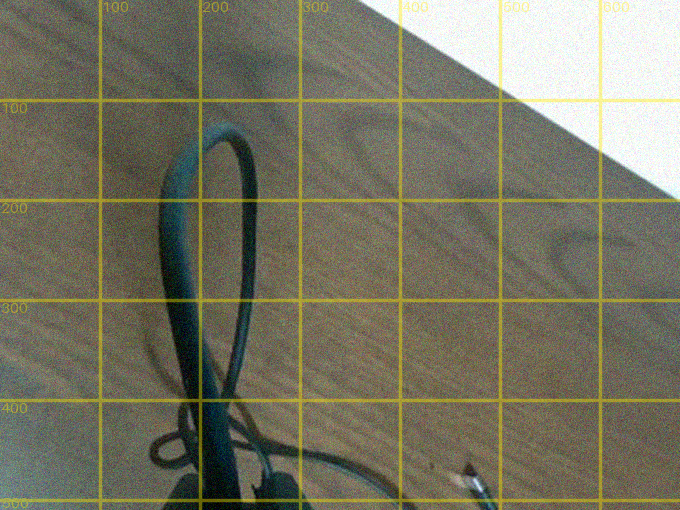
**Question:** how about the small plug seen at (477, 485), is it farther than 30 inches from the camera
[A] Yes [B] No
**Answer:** [B]

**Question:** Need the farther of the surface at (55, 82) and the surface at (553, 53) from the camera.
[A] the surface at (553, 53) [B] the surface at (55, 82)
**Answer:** [A]

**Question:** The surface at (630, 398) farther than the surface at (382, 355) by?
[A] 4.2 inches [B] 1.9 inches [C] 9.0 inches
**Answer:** [A]

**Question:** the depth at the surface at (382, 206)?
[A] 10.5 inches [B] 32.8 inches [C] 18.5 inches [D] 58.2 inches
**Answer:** [C]

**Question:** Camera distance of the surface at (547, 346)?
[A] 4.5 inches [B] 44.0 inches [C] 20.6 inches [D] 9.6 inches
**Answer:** [C]

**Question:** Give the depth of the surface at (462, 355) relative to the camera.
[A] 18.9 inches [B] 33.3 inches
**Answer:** [A]

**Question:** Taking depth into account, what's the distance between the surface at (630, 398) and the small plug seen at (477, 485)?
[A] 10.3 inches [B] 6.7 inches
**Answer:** [B]

